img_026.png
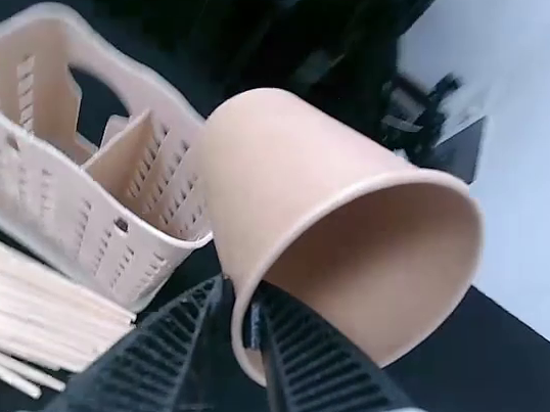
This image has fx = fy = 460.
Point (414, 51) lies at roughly 114.3 cm from the camera.
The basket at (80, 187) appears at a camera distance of 23.7 cm.
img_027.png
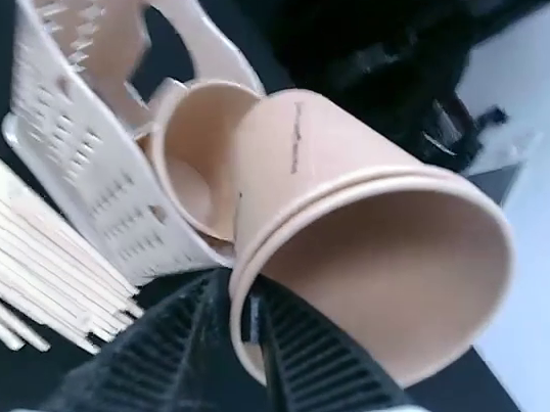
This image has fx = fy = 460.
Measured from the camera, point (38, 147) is 27.4 cm away.
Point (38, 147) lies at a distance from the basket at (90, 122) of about 9.5 cm.
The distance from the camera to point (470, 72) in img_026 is 99.9 cm.
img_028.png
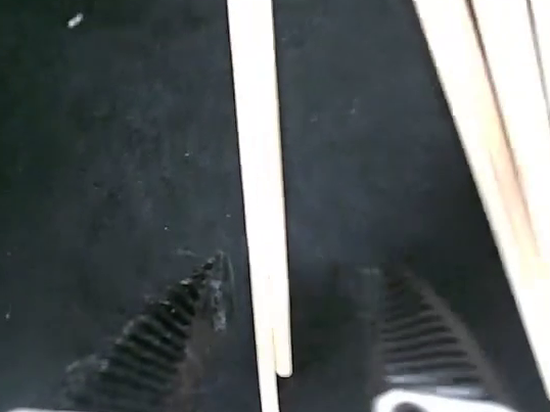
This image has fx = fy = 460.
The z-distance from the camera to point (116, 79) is 12.1 cm.
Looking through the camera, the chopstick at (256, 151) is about 13.1 cm away.
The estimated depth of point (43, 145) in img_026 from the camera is 22.3 cm.
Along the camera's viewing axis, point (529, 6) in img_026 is 92.2 cm out.
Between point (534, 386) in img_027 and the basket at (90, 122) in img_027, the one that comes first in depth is the basket at (90, 122) in img_027.
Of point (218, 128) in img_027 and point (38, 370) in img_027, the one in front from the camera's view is point (218, 128) in img_027.
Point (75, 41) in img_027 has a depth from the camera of 23.7 cm.
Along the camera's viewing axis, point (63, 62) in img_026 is 27.5 cm out.
